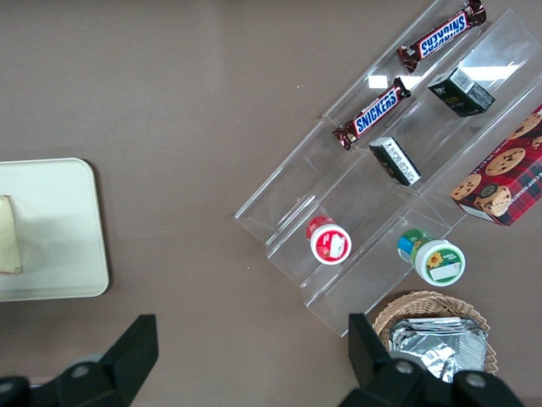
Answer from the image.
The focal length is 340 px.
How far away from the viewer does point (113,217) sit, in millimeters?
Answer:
I'd say 605 mm.
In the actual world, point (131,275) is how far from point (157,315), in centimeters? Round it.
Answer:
It comes to 10 cm.
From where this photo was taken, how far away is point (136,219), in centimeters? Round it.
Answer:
The depth is 60 cm.
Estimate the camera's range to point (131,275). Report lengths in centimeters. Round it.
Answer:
It's 62 cm away.
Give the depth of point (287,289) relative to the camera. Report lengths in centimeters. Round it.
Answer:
Looks like 62 cm.
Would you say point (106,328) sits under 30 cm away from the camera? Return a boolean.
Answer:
False
